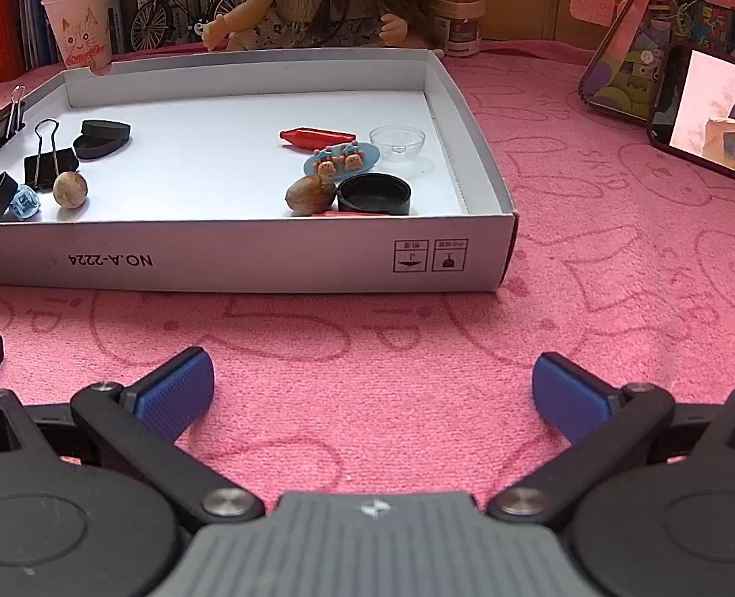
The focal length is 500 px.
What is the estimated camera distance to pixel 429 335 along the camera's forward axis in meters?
0.177

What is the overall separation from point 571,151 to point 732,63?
14.2 cm

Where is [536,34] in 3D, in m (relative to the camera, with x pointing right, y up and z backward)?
(0.180, 0.275, -0.459)

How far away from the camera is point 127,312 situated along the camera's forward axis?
7.07 inches

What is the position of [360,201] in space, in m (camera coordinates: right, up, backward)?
(-0.003, 0.043, -0.222)

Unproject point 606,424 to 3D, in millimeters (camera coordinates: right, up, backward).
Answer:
(40, -22, -77)

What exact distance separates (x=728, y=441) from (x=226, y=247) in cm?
15.8

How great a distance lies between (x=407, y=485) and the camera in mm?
135

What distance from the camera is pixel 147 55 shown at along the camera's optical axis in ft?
1.503

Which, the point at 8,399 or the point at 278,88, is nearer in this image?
the point at 8,399

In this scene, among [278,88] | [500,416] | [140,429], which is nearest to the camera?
[140,429]

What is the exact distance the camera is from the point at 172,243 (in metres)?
0.170

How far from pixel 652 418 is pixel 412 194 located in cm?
18.4

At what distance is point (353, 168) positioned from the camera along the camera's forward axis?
24.9 cm

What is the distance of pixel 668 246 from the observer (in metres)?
0.215

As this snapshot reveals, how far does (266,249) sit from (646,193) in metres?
0.214

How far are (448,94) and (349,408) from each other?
0.207 meters

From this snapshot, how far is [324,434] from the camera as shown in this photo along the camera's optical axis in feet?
0.483

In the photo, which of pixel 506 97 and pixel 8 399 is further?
pixel 506 97

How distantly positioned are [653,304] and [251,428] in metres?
0.161

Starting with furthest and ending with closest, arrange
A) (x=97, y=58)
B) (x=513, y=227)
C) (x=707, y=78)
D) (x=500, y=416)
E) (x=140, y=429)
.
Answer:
(x=97, y=58), (x=707, y=78), (x=513, y=227), (x=500, y=416), (x=140, y=429)

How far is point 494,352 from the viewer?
0.560 ft

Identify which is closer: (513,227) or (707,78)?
(513,227)
